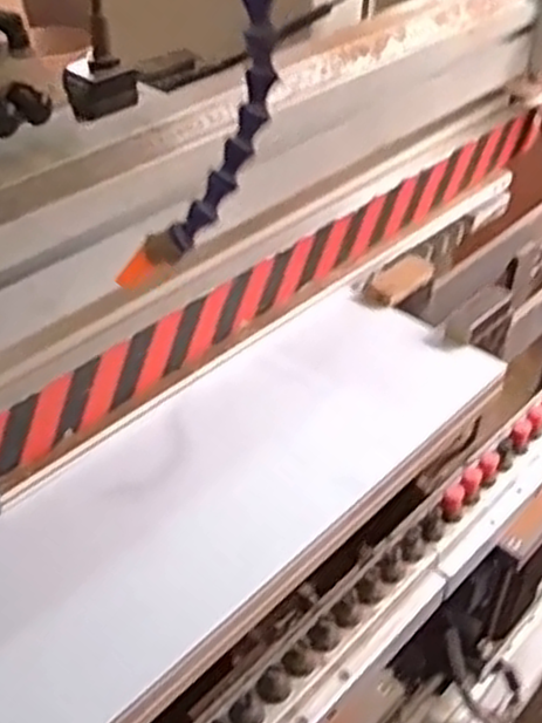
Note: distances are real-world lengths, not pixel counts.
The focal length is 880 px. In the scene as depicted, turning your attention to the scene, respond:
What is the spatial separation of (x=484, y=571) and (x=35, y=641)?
53.1cm

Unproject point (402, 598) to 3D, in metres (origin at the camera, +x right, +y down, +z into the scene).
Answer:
(0.121, 0.217, 0.792)

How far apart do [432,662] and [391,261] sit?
49.0 centimetres

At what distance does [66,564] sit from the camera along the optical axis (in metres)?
0.602

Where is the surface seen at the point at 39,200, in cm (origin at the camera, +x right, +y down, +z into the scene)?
(-14.6, -10.1, 56.4)

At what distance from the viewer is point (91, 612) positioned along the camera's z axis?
22.87 inches

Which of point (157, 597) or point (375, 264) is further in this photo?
point (375, 264)

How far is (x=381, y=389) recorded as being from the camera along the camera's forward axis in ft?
2.510

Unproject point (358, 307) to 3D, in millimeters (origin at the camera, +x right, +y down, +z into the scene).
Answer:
(83, -50, 824)

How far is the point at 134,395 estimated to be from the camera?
2.309ft

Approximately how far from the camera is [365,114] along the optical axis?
764 mm

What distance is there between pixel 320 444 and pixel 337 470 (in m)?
0.027

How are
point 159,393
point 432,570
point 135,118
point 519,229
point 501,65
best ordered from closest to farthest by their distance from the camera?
point 135,118 → point 159,393 → point 432,570 → point 501,65 → point 519,229

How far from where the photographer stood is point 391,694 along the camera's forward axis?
0.771m

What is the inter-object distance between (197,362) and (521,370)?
0.474 m

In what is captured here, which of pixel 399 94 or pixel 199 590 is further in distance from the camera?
pixel 399 94

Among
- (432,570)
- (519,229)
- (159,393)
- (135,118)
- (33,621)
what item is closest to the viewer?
(33,621)

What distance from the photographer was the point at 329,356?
2.560 feet

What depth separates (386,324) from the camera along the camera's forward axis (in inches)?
32.05

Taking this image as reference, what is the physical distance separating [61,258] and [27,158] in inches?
2.58

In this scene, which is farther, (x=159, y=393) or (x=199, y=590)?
(x=159, y=393)

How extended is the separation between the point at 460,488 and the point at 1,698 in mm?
462

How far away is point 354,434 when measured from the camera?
0.729m
